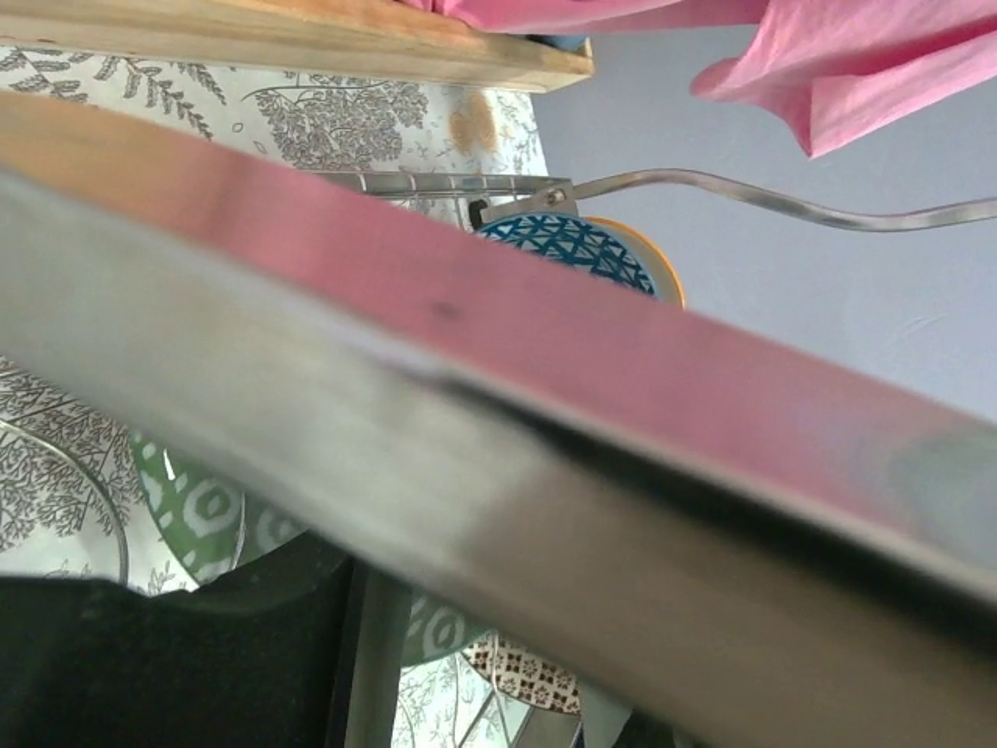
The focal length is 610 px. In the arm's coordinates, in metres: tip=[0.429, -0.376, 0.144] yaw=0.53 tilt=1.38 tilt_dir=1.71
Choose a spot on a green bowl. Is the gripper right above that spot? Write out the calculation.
Green bowl: pixel (204, 505)
Going straight down, the gripper lands at: (151, 480)
Gap right in the image ≈ -0.013 m, after correcting for the viewing angle (in raw pixels, the point is right of the landing spot)
Gap up in the image ≈ -0.010 m
Image right, in the arm's axes = (cos(yaw), sin(yaw)) = (cos(0.53), sin(0.53)) = (0.863, 0.506)
Image up, in the arm's axes = (-sin(yaw), cos(yaw)) = (-0.506, 0.863)
Move = gap right × image right + gap up × image up = -0.013 × (0.863, 0.506) + (-0.010) × (-0.506, 0.863) = (-0.006, -0.015) m
Target = tip + move = (0.429, -0.376) + (-0.006, -0.015) = (0.423, -0.391) m
Distance to move = √((-0.006)² + (-0.015)²) = 0.016 m
Lined up (within 0.02 m)? 0.016 < 0.02, so yes
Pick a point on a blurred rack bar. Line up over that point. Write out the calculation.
Blurred rack bar: pixel (469, 452)
Going straight down, the gripper lands at: (151, 480)
Gap right in the image ≈ -0.072 m, after correcting for the viewing angle (in raw pixels, the point is right of the landing spot)
Gap up in the image ≈ -0.010 m, after correcting for the viewing angle (in raw pixels, the point is above the landing spot)
Image right, in the arm's axes = (cos(yaw), sin(yaw)) = (cos(0.53), sin(0.53)) = (0.863, 0.506)
Image up, in the arm's axes = (-sin(yaw), cos(yaw)) = (-0.506, 0.863)
Move = gap right × image right + gap up × image up = -0.072 × (0.863, 0.506) + (-0.010) × (-0.506, 0.863) = (-0.057, -0.045) m
Target = tip + move = (0.429, -0.376) + (-0.057, -0.045) = (0.372, -0.421) m
Distance to move = √((-0.057)² + (-0.045)²) = 0.073 m
Lined up before moving (within 0.02 m)? 0.073 ≥ 0.02, so no
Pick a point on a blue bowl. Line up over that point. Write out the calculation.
Blue bowl: pixel (577, 251)
Going straight down, the gripper lands at: (151, 480)
Gap right in the image ≈ 0.105 m
Gap up in the image ≈ 0.106 m
Image right, in the arm's axes = (cos(yaw), sin(yaw)) = (cos(0.53), sin(0.53)) = (0.863, 0.506)
Image up, in the arm's axes = (-sin(yaw), cos(yaw)) = (-0.506, 0.863)
Move = gap right × image right + gap up × image up = 0.105 × (0.863, 0.506) + 0.106 × (-0.506, 0.863) = (0.037, 0.145) m
Target = tip + move = (0.429, -0.376) + (0.037, 0.145) = (0.466, -0.231) m
Distance to move = √(0.037² + 0.145²) = 0.150 m
Lined up before moving (within 0.02 m)? 0.150 ≥ 0.02, so no
